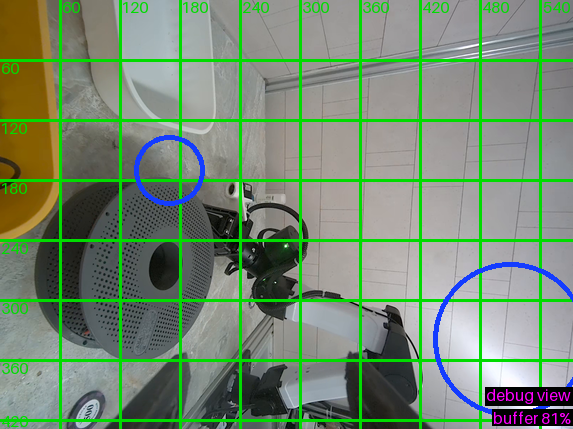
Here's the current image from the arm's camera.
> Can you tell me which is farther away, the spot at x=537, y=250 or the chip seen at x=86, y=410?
Farther: the spot at x=537, y=250
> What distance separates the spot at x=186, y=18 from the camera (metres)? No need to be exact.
It's roughly 0.37 m from the lens.
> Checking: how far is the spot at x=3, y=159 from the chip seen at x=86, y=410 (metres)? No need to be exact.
Estimated: 0.27 m.
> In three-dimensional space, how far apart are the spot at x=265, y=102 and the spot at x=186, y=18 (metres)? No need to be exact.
The distance is about 0.48 m.
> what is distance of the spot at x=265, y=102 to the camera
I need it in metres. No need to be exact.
The spot at x=265, y=102 sits about 0.83 m away.
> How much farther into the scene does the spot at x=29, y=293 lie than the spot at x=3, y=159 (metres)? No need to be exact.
Roughly 0.06 m.
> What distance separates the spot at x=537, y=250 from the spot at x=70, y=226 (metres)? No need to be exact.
Roughly 0.99 m.
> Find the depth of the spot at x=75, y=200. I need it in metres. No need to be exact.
0.24 m.
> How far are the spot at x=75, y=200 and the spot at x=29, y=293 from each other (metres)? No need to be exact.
About 0.09 m apart.
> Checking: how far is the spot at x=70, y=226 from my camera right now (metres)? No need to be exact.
Depth: 0.22 m.
